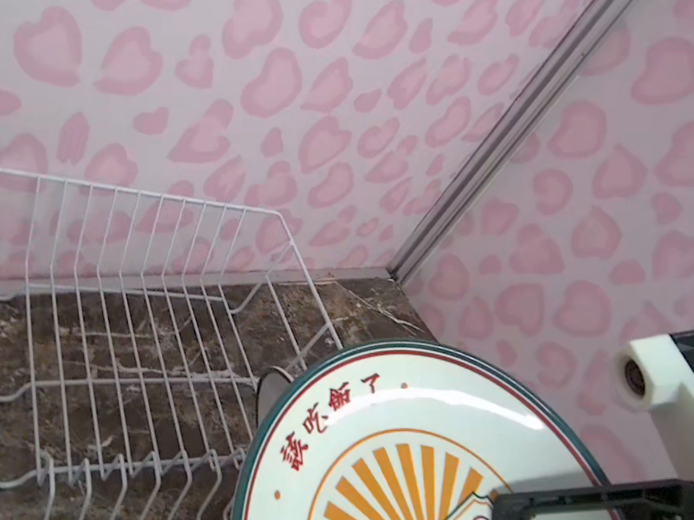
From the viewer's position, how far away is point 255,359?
0.627m

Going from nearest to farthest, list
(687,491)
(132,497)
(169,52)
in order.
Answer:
1. (687,491)
2. (132,497)
3. (169,52)

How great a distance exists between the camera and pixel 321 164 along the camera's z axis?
27.45 inches

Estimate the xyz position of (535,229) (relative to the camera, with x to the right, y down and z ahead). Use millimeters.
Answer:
(253, -39, 856)

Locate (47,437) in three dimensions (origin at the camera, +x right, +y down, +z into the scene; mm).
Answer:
(-258, 145, 418)

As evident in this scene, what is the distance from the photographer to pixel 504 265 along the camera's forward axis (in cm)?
88.7

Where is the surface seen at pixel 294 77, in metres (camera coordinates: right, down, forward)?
(-0.061, -0.180, 0.580)

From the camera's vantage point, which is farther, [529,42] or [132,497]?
[529,42]

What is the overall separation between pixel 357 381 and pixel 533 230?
63.8 centimetres

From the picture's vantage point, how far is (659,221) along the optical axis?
76.2 centimetres

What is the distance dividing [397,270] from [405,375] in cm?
68.1

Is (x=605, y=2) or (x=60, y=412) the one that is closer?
(x=60, y=412)

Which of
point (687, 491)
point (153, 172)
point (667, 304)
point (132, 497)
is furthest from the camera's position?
point (667, 304)

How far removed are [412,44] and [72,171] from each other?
397mm

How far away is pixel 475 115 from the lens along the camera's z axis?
812 mm

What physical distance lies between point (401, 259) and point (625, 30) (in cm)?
40.8

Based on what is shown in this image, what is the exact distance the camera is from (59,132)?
1.494 feet

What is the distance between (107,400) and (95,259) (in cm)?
17.0

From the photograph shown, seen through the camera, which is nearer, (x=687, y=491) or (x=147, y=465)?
(x=687, y=491)

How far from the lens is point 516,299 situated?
87.3 cm

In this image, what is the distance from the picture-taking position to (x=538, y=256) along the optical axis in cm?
85.2

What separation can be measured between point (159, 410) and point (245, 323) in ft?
0.585

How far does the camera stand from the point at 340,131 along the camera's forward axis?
2.212ft
